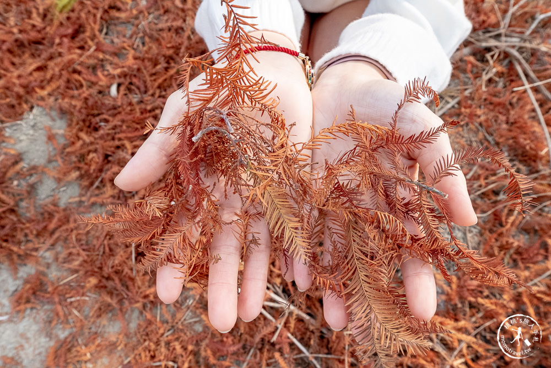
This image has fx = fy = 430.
**Question:** How far from the camera would you say the red braided bracelet at pixel (290, 52) is?
Options: 11.0 in | 6.1 in
**Answer:** 11.0 in

